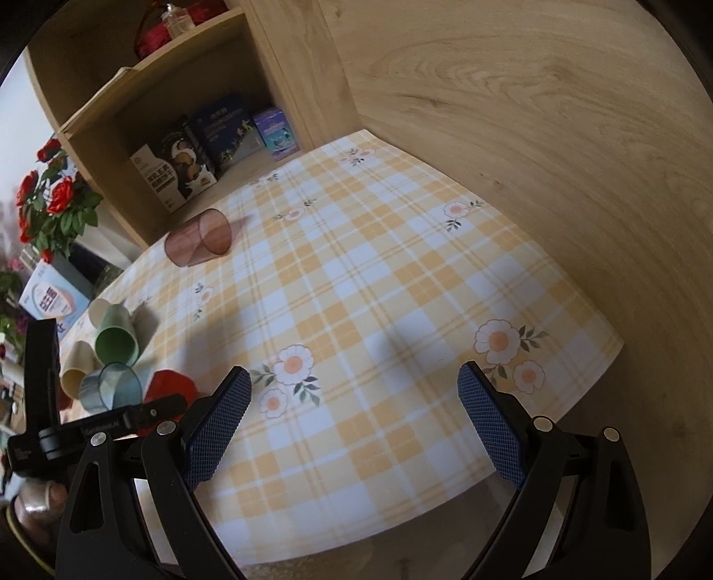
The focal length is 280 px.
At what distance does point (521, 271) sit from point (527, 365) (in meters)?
0.09

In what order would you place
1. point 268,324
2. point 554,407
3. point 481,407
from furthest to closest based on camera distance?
point 268,324, point 554,407, point 481,407

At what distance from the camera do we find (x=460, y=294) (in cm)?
22.2

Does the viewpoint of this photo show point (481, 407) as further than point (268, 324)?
No

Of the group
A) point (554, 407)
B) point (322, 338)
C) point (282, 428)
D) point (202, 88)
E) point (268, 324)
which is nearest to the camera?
point (554, 407)

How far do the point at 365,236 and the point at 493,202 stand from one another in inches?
6.05

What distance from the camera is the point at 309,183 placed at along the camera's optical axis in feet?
1.35

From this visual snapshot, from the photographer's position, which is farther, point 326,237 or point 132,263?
point 132,263

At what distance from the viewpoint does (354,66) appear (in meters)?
0.35

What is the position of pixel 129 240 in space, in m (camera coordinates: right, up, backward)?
(-0.515, 0.131, -0.473)

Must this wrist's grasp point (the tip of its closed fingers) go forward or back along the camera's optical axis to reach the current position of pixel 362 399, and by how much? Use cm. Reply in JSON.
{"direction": "forward", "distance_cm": 6.6}

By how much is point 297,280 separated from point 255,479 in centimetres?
19.8

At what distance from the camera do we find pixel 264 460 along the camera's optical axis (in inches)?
7.21

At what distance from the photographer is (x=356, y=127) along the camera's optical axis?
49.4cm

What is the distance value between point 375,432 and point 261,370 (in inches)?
4.59

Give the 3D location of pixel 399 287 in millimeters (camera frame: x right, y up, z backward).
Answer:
(42, 8, -245)

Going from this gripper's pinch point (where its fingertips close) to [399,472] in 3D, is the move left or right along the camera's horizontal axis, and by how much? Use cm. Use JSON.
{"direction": "right", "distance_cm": 3.1}

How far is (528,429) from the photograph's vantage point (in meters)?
0.06

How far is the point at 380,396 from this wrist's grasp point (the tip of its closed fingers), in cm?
7.6

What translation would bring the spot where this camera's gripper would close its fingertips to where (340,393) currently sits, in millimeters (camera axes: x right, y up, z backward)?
(-10, -38, -73)

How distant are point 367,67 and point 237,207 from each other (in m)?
0.33

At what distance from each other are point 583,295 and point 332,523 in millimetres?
275

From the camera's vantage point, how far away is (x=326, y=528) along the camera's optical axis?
14.1 cm

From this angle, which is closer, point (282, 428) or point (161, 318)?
point (282, 428)

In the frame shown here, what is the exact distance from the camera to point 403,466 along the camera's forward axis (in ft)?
0.52

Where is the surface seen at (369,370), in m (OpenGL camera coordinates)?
(0.014, -0.057, -0.207)

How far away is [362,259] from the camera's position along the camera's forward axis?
0.28 m
